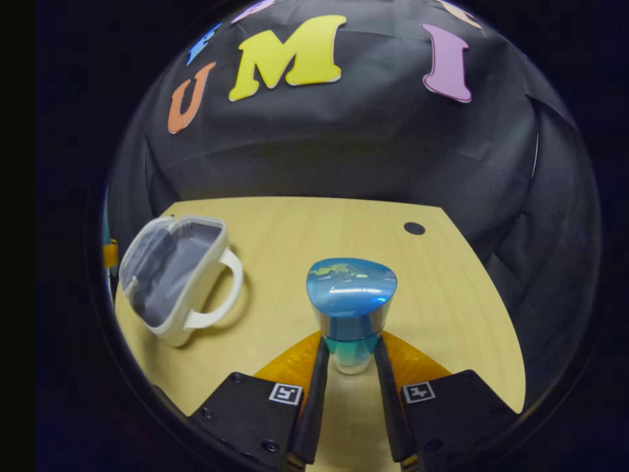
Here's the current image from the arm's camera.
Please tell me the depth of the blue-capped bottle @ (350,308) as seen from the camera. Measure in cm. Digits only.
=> 8.1
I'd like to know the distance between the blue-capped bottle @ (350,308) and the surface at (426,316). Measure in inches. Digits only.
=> 10.4
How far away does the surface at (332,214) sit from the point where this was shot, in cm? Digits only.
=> 54.9
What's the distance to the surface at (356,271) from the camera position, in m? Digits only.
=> 0.093
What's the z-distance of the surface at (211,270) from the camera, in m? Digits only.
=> 0.332
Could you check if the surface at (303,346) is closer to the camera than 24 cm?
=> Yes
